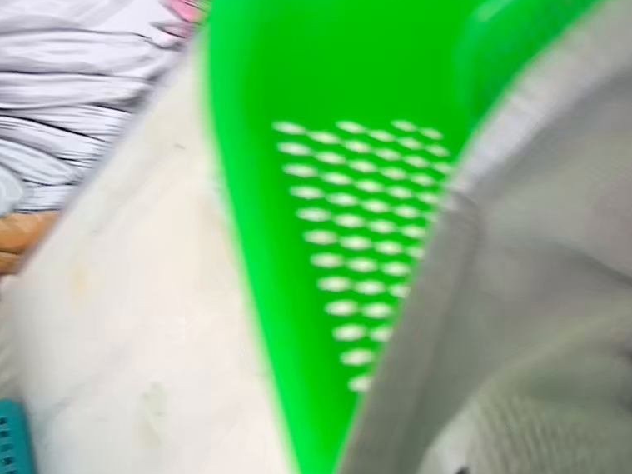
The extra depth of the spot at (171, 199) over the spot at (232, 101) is 230 mm.
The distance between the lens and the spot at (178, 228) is 413 mm.
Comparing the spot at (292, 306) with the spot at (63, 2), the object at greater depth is the spot at (63, 2).
